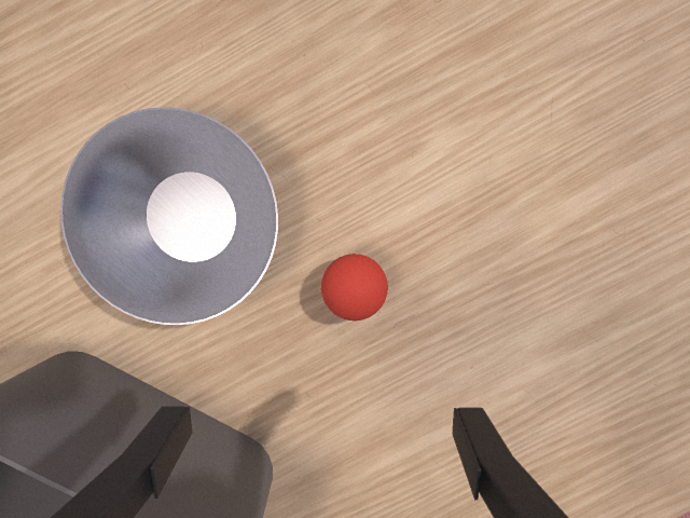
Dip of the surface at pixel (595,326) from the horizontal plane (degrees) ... 0
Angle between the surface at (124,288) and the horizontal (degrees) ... 53
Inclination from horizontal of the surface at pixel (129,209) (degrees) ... 41
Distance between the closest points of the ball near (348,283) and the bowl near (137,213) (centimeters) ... 3.3
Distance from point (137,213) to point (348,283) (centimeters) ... 13.9
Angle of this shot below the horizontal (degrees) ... 83
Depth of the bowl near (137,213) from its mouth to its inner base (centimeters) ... 3.4
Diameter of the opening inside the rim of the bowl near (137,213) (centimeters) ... 11.6
